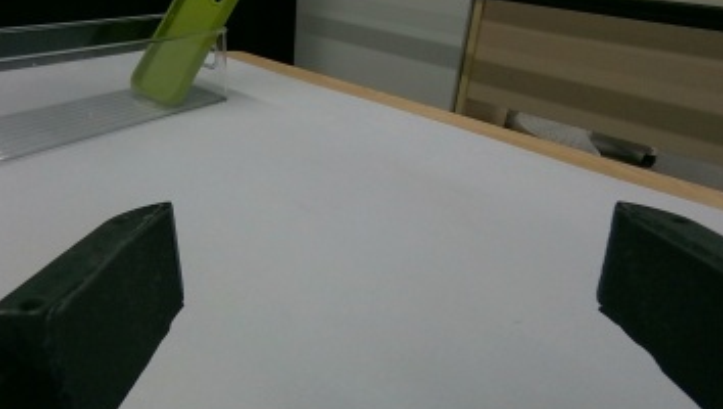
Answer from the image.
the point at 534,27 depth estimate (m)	1.33
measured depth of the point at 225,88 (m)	0.46
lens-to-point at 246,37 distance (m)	1.54
